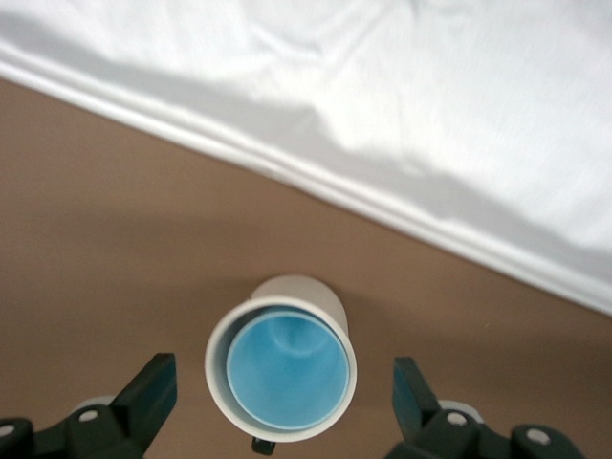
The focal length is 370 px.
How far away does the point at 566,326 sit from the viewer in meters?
0.289

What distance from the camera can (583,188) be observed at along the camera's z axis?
0.275 meters

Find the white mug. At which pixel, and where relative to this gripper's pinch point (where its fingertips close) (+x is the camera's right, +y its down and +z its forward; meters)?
[279,367], offset (-0.011, 0.035, 0.104)

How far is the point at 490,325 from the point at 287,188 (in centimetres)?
19.5

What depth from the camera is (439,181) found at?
28.1cm

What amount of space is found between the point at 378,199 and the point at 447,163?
59 millimetres

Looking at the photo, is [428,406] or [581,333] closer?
[428,406]

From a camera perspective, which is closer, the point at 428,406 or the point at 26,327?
the point at 428,406

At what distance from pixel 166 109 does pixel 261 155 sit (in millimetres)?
84

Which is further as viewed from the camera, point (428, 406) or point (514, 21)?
point (514, 21)

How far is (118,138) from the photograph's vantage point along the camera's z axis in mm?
304

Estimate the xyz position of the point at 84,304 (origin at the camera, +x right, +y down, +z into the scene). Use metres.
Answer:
(-0.197, 0.062, 0.322)

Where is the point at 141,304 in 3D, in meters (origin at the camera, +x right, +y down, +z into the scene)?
(-0.145, 0.061, 0.318)

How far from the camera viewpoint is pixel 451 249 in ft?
0.935

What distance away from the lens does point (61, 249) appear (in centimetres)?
31.9

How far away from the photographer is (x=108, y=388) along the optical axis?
32.8cm

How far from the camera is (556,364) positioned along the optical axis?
293mm
